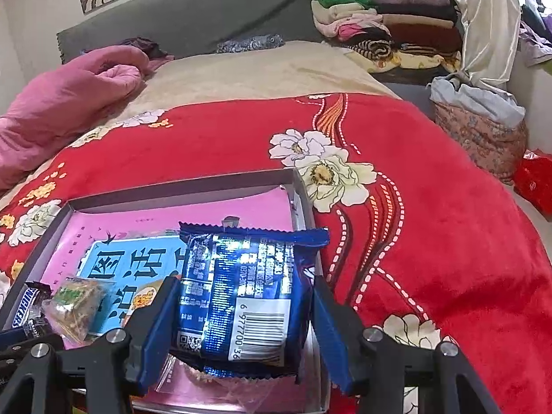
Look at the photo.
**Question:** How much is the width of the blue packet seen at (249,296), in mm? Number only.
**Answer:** 52

